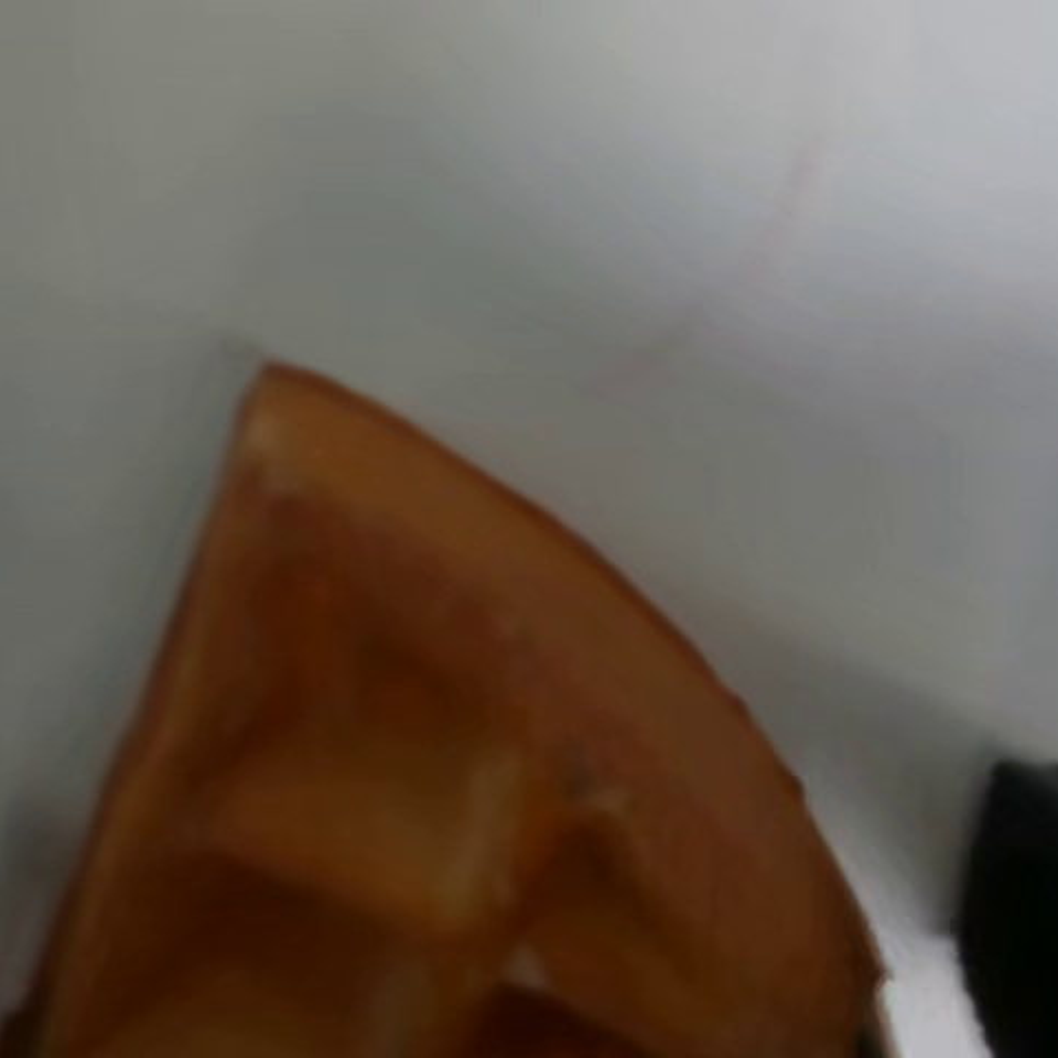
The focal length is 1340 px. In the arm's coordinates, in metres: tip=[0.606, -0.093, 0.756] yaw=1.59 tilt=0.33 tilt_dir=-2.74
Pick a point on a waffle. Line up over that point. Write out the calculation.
Waffle: at (444, 816)
Where the gripper would land: (453, 864)
Gap right in the image ~ 0.000 m
Gap up in the image ~ 0.011 m
Image right, in the arm's axes = (cos(yaw), sin(yaw)) = (cos(1.59), sin(1.59)) = (-0.019, 1.000)
Image up, in the arm's axes = (-sin(yaw), cos(yaw)) = (-1.000, -0.019)
Move = gap right * image right + gap up * image up = 0.000 * (-0.019, 1.000) + 0.011 * (-1.000, -0.019) = (-0.011, 0.000) m
Goal = tip + move = (0.606, -0.093) + (-0.011, 0.000) = (0.595, -0.093) m
Distance to move = sqrt((-0.011)**2 + 0.000**2) = 0.011 m
Lined up to begin with (within 0.02 m)? 0.011 < 0.02, so yes
